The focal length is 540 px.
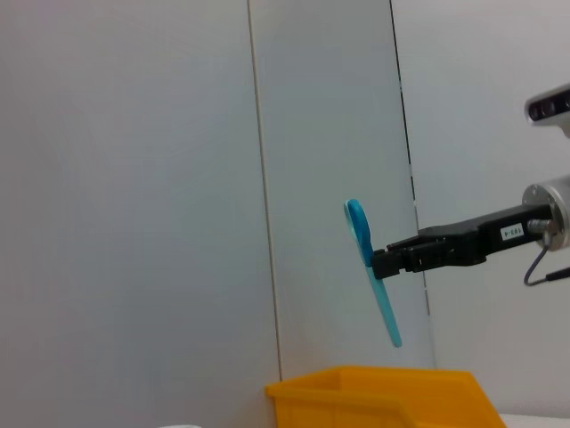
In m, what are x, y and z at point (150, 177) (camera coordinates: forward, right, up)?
(0.551, -0.130, 0.039)

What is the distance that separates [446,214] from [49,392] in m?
0.715

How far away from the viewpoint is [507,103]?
35.48 inches

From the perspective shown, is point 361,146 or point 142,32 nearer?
point 142,32

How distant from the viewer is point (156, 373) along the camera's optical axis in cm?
52.3

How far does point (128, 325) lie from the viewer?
1.667 feet

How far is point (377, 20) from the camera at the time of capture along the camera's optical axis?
983 millimetres

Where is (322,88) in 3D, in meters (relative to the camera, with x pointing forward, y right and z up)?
(0.814, 0.066, 0.191)

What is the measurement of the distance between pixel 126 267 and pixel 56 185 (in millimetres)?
99

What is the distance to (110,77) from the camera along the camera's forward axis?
0.532m

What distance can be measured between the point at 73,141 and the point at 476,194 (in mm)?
678

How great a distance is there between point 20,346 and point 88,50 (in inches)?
10.81

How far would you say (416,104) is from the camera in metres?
0.994

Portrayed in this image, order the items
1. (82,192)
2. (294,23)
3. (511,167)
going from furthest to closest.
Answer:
(511,167) > (294,23) > (82,192)

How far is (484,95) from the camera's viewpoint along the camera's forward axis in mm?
922

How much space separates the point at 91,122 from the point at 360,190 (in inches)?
18.20

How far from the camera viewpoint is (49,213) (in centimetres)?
46.7

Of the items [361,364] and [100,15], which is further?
[361,364]

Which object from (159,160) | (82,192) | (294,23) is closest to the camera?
(82,192)

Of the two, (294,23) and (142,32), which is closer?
(142,32)

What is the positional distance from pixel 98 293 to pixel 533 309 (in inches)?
26.82

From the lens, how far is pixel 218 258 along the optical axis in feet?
1.985

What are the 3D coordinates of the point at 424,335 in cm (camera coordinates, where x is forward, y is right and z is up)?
(94.8, 25.3, -20.8)
